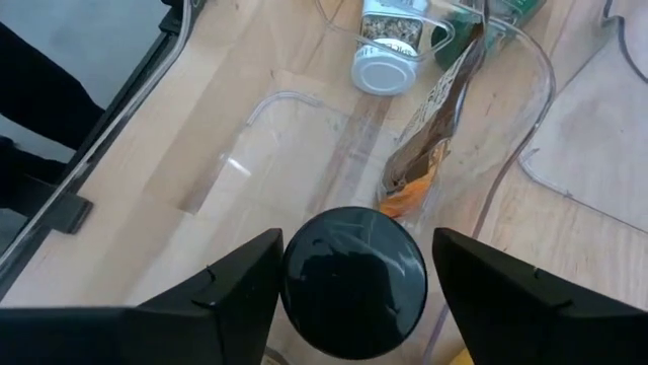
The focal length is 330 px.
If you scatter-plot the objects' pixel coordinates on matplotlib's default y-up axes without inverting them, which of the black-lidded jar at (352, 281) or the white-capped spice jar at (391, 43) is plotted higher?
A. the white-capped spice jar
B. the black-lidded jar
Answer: B. the black-lidded jar
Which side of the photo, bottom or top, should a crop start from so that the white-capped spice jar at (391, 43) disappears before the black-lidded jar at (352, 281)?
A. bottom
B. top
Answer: B. top
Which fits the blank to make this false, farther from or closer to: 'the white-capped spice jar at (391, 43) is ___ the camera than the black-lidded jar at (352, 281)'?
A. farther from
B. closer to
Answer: B. closer to
